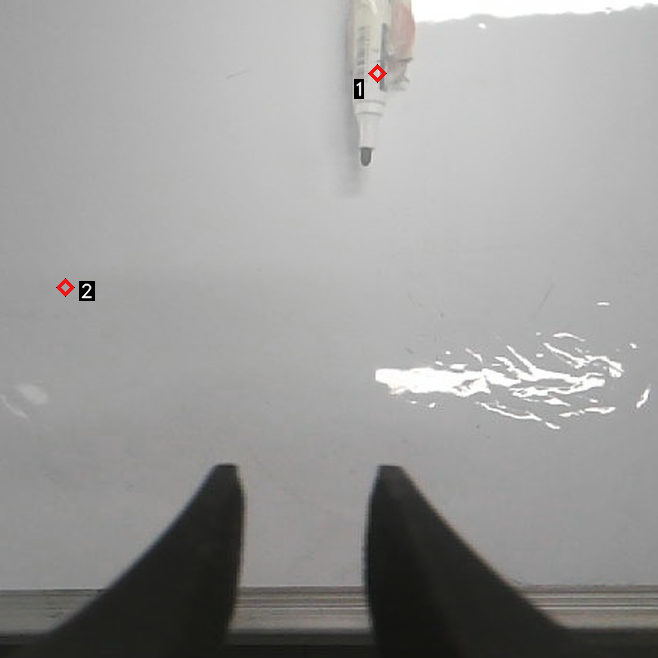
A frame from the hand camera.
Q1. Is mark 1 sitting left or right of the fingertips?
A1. right

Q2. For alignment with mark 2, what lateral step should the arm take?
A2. left 0.108 meters

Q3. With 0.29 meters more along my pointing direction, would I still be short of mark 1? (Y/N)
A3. N

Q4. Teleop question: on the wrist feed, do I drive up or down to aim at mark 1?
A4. up

